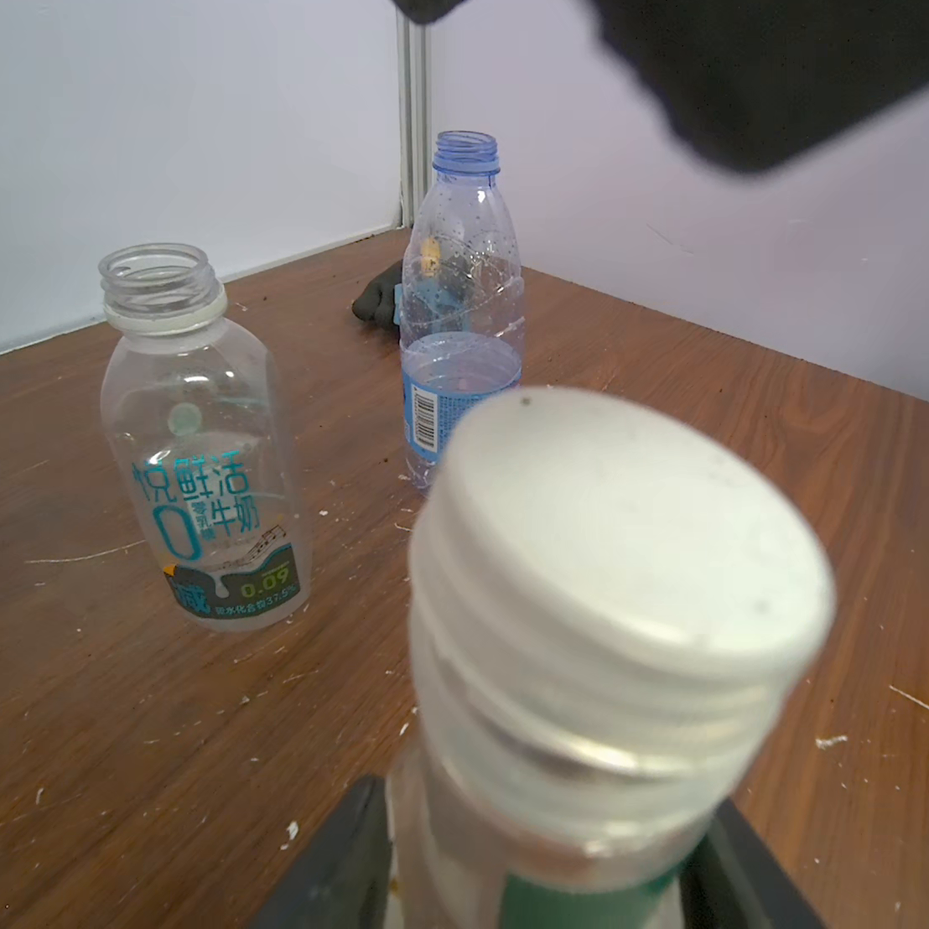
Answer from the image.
Taken left-right from the claw, the blue-labelled bottle at column 462, row 314 is located 0.03 metres left.
In the left-right direction, the dark-labelled bottle at column 202, row 461 is displaced from the claw by 0.12 metres left.
The depth of the dark-labelled bottle at column 202, row 461 is 0.22 metres.
Only counting the approach direction, the blue-labelled bottle at column 462, row 314 is forward of the fingertip plane by 0.23 metres.
